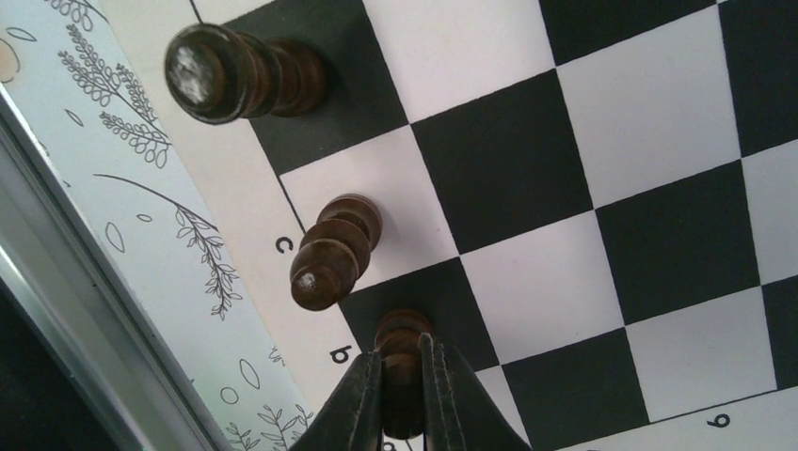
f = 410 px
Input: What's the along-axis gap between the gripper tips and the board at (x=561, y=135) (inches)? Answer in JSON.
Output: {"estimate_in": 1.1}
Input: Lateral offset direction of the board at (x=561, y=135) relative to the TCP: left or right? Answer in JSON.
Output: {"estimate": "right"}
